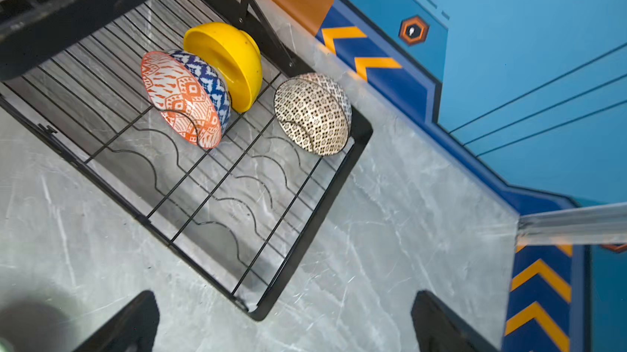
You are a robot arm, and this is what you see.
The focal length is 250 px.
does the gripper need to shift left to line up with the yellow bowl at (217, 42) yes
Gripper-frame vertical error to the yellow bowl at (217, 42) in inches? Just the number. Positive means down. -2.8
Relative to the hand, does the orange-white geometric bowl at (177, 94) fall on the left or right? left
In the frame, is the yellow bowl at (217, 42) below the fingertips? no
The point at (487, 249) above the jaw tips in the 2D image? yes
